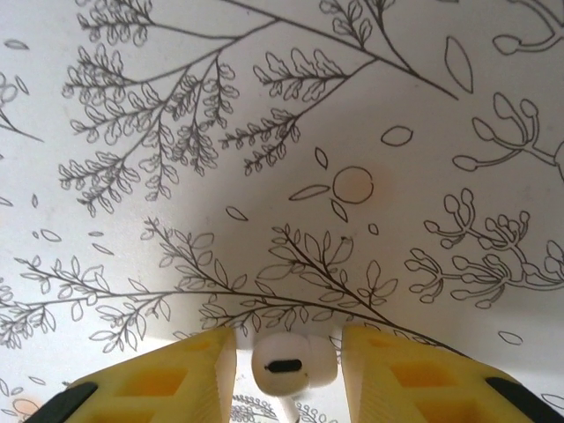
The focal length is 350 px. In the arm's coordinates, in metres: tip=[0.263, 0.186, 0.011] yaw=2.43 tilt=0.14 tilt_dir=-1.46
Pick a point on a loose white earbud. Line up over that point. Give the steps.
Loose white earbud: at (293, 361)
Going straight down, the gripper lands at: (288, 342)
Gap right in the picture ≈ 0.002 m
Gap up in the picture ≈ 0.001 m
Picture right, in the arm's axes = (cos(yaw), sin(yaw)) = (cos(2.43), sin(2.43)) = (-0.757, 0.653)
Picture up, in the arm's axes = (-sin(yaw), cos(yaw)) = (-0.653, -0.757)
Move = gap right × picture right + gap up × picture up = 0.002 × (-0.757, 0.653) + 0.001 × (-0.653, -0.757) = (-0.002, 0.001) m
Target = tip + move = (0.263, 0.186) + (-0.002, 0.001) = (0.261, 0.187) m
Distance to move = √((-0.002)² + 0.001²) = 0.002 m
Lined up before moving (within 0.02 m)? 0.002 < 0.02, so yes
